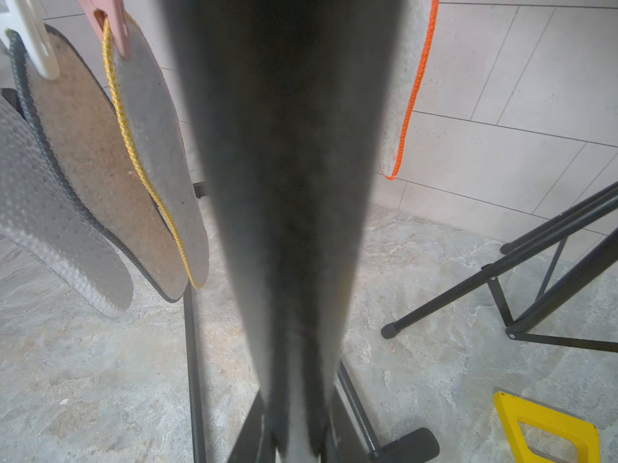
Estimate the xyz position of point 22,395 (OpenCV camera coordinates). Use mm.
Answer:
(-390, 208, 320)

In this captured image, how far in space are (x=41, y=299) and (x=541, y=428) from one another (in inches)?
29.91

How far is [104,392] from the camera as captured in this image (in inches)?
12.87

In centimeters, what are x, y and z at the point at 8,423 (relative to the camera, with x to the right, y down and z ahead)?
(-38.6, 22.9, 29.8)

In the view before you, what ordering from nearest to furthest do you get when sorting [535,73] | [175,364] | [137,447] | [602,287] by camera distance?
[137,447] → [175,364] → [535,73] → [602,287]

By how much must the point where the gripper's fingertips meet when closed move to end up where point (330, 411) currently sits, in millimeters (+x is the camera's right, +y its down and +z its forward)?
(10, -14, -30)

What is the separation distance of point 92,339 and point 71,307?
3.35 inches

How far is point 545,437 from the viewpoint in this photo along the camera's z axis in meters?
0.309

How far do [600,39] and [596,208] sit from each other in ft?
0.791

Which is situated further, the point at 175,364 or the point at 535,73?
the point at 535,73

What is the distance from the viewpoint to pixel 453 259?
50.2 centimetres

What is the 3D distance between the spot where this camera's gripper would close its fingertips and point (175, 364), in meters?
0.346

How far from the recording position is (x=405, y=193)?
0.568m

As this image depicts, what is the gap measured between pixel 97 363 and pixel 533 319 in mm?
606

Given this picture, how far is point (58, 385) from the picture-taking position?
0.331 meters

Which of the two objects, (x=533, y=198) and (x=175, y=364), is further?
(x=533, y=198)

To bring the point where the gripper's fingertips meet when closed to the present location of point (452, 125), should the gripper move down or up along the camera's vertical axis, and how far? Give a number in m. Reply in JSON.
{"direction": "up", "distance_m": 0.222}

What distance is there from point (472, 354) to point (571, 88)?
0.367 metres

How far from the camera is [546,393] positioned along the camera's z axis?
1.125 ft

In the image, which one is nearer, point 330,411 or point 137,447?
point 330,411

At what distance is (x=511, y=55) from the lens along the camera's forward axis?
388 millimetres

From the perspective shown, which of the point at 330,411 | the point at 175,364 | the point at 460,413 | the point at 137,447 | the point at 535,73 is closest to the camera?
the point at 330,411

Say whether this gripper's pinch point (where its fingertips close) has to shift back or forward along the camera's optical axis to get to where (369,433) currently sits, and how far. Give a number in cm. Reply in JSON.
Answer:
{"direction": "forward", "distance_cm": 21.0}

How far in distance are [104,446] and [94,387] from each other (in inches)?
3.04

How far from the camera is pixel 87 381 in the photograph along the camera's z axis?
0.336 meters

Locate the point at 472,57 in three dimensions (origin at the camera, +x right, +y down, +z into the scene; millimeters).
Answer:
(237, -235, 404)

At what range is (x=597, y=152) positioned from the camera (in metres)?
0.410
